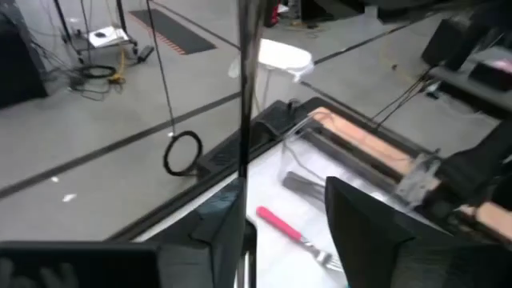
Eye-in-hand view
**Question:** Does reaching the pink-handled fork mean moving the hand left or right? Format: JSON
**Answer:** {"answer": "right"}

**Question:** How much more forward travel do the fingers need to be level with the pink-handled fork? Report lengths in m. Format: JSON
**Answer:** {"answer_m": 0.254}

